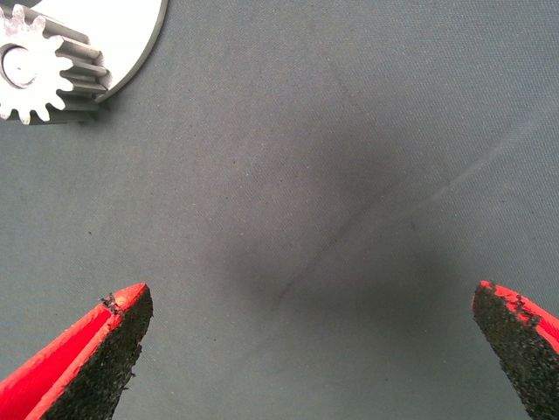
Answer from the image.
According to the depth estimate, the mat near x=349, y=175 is 7 in from the camera.
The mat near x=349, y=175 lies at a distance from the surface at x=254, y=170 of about 2 in.
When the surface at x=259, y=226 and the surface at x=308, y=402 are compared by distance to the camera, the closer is the surface at x=259, y=226.
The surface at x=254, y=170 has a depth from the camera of 7 in.
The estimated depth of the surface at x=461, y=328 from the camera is 8 in.
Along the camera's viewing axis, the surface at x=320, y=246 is 7 in out.
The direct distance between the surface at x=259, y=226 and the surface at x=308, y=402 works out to 5 in.
